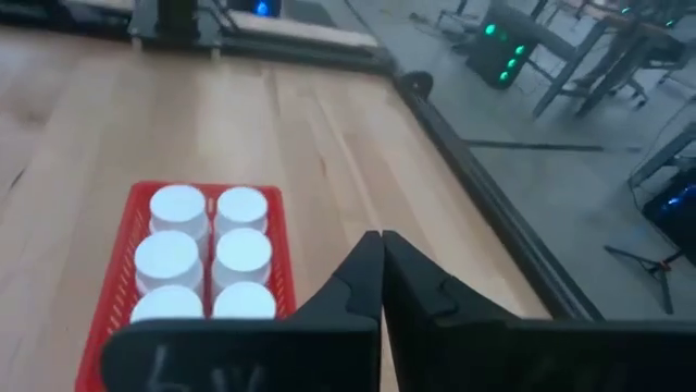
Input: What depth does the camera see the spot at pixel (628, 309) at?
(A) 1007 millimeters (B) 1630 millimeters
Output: B
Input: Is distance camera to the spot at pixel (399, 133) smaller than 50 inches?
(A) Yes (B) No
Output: A
